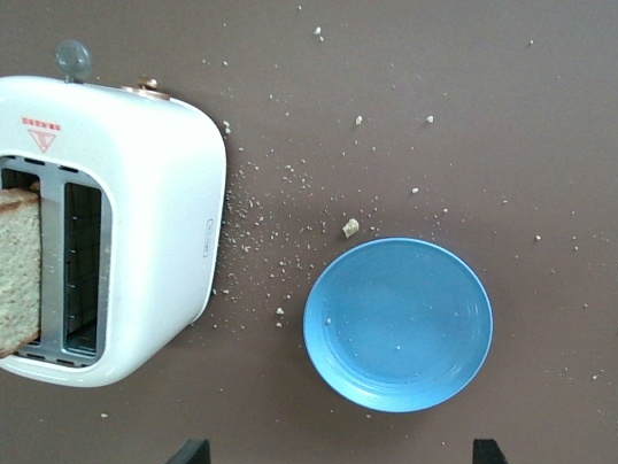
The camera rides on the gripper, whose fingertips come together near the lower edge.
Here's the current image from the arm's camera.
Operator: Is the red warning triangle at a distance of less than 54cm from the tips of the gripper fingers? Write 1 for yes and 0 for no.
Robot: 1
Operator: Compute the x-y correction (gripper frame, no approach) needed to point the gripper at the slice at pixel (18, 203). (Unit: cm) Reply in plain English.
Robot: The gripper should go 21.7cm left and 10.1cm up.
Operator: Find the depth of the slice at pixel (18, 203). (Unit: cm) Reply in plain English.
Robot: 28.4cm or so.
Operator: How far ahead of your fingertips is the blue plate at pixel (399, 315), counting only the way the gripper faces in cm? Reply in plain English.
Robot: Around 31.5cm to go.
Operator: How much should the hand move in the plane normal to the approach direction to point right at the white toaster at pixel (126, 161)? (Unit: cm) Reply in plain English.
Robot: It's 14.9cm left and 12.8cm up.
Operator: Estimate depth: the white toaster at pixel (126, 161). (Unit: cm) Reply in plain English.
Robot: 28.7cm or so.
